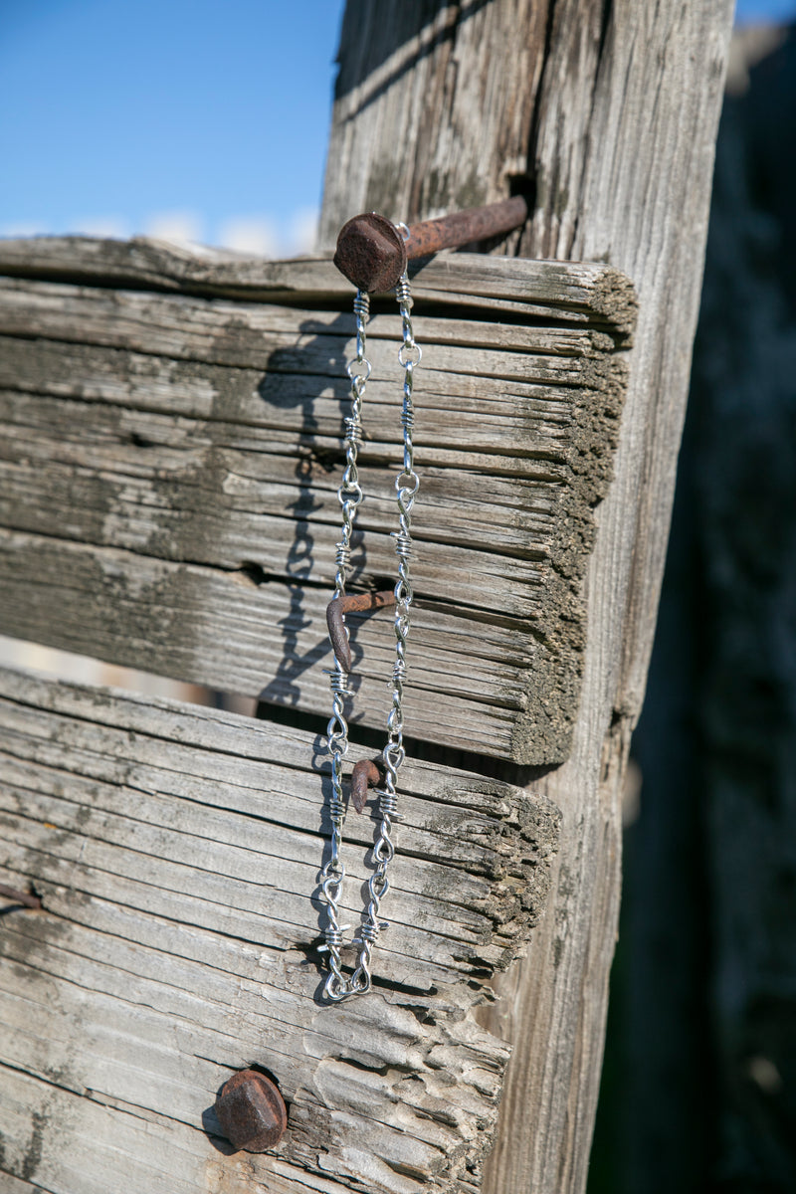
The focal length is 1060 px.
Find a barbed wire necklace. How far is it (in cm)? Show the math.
Pixel: (399, 667)
Endpoints: (345, 995), (399, 225)
Size in pixels = √((399 - 345)² + (995 - 225)²) = 772 px
Real size ≈ 23.6 cm
Distance = focal length · real size / size in pixels = 1060 · 23.6 / 772 = 32.4 cm
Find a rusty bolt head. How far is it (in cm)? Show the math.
Pixel: (371, 252)
Endpoints: (358, 216), (383, 291)
Size in pixels = √((383 - 358)² + (291 - 216)²) = 79 px
Real size ≈ 2.3 cm
Distance = focal length · real size / size in pixels = 1060 · 2.3 / 79 = 30.9 cm
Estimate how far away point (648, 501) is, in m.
0.367
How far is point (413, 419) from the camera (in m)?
0.344
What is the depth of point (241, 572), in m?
0.372
